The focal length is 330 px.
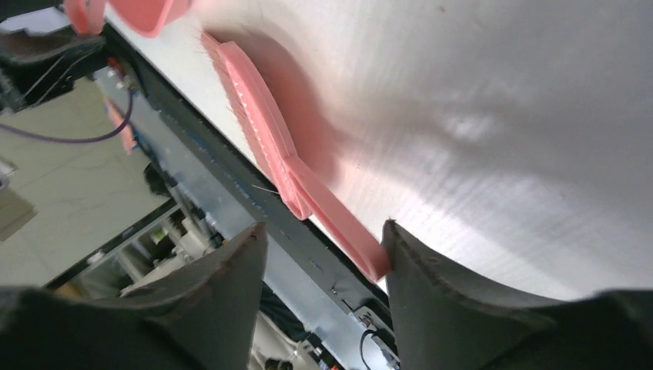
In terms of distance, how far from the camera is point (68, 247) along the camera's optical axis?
2422 mm

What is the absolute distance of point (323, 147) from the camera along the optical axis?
205 mm

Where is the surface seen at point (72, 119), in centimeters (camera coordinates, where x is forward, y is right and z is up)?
(274.9, -208.2, 53.0)

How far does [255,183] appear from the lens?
372mm

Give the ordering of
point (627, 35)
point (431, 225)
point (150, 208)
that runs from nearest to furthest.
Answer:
point (627, 35) < point (431, 225) < point (150, 208)

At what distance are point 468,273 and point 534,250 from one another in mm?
66

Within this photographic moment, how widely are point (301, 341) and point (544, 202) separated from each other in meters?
0.946

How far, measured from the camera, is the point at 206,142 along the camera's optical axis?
413 mm

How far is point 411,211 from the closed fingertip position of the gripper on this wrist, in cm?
5.7

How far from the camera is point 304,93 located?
18.3 cm

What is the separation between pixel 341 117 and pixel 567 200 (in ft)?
0.341

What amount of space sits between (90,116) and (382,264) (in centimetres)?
337.8

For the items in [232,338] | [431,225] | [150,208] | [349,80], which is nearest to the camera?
[232,338]

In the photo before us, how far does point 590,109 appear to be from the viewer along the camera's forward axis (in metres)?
0.088

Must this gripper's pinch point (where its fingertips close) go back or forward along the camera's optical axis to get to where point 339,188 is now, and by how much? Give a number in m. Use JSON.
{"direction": "forward", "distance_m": 0.074}

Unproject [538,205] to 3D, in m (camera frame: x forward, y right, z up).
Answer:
(0.118, 0.078, -0.008)

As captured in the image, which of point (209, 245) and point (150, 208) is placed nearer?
point (209, 245)

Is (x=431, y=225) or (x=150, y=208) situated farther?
(x=150, y=208)

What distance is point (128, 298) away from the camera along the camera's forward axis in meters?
0.062

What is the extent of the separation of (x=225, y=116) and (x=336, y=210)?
0.187 m

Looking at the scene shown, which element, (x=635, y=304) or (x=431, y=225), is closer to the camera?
(x=635, y=304)

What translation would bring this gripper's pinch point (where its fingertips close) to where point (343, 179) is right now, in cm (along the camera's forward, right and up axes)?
(6.1, 1.4, 2.0)

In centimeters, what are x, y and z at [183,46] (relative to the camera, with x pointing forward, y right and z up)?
(26.9, -11.3, 11.1)

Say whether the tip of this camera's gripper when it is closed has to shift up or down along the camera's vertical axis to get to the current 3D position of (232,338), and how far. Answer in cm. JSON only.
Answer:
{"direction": "down", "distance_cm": 2.9}

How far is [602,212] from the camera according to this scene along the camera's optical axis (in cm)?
10.2

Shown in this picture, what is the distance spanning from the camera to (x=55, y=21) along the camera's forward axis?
0.465 m

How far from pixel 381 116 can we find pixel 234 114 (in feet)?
0.544
